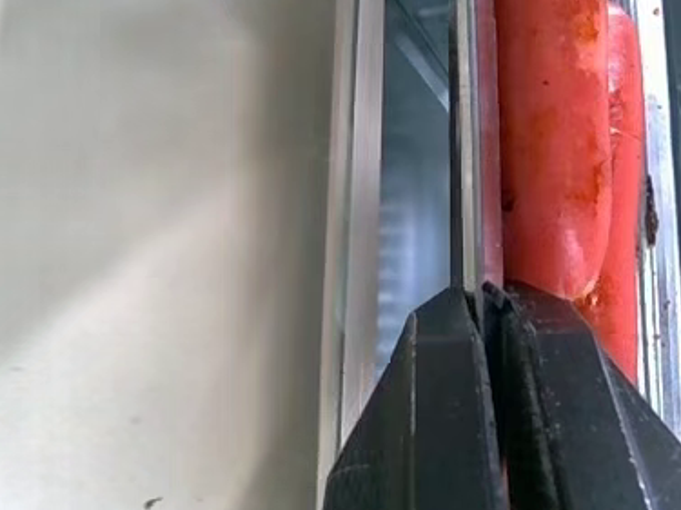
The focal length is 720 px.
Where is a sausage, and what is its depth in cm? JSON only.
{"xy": [549, 84], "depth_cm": 10.0}
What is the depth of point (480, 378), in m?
0.07
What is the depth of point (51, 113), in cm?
18.5
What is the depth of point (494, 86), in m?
0.10
